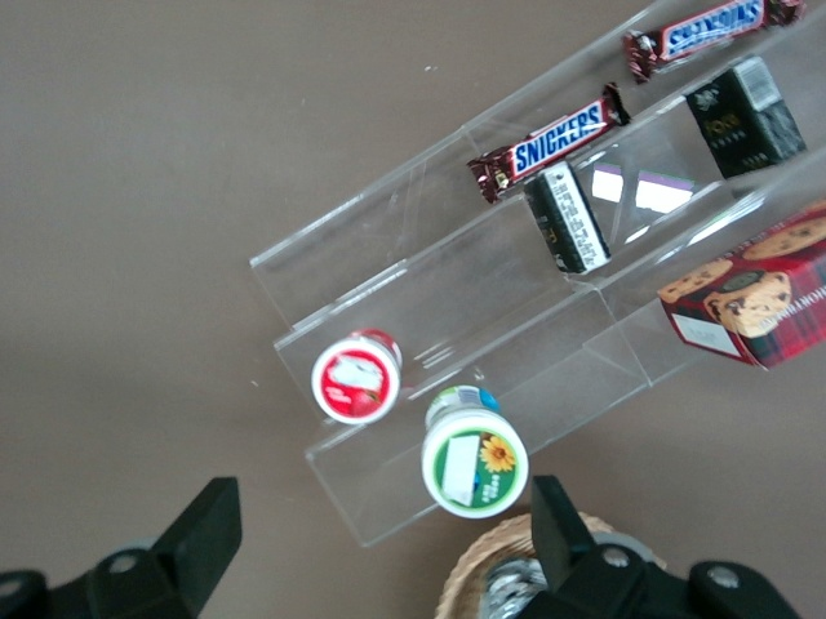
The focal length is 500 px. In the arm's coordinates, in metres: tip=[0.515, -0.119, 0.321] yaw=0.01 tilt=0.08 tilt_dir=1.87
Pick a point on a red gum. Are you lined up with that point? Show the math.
Red gum: pixel (355, 377)
Where the gripper would land: (418, 347)
Offset right in the image ≈ -0.035 m
Offset up in the image ≈ 0.002 m
Image right, in the arm's axes = (cos(yaw), sin(yaw)) = (cos(0.01), sin(0.01)) = (1.000, 0.010)
Image up, in the arm's axes = (-sin(yaw), cos(yaw)) = (-0.010, 1.000)
Move = offset right * image right + offset up * image up = -0.035 * (1.000, 0.010) + 0.002 * (-0.010, 1.000) = (-0.035, 0.002) m
Goal = tip + move = (0.515, -0.119) + (-0.035, 0.002) = (0.480, -0.117) m
Distance to move = sqrt((-0.035)^2 + 0.002^2) = 0.035 m
Lined up (within 0.02 m)? 0.035 >= 0.02, so no
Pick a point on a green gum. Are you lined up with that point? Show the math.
Green gum: pixel (474, 468)
Where the gripper would land: (418, 347)
Offset right in the image ≈ 0.035 m
Offset up in the image ≈ -0.034 m
Image right, in the arm's axes = (cos(yaw), sin(yaw)) = (cos(0.01), sin(0.01)) = (1.000, 0.010)
Image up, in the arm's axes = (-sin(yaw), cos(yaw)) = (-0.010, 1.000)
Move = offset right * image right + offset up * image up = 0.035 * (1.000, 0.010) + (-0.034) * (-0.010, 1.000) = (0.035, -0.034) m
Goal = tip + move = (0.515, -0.119) + (0.035, -0.034) = (0.550, -0.153) m
Distance to move = sqrt(0.035^2 + (-0.034)^2) = 0.049 m
Lined up (within 0.02 m)? 0.049 >= 0.02, so no
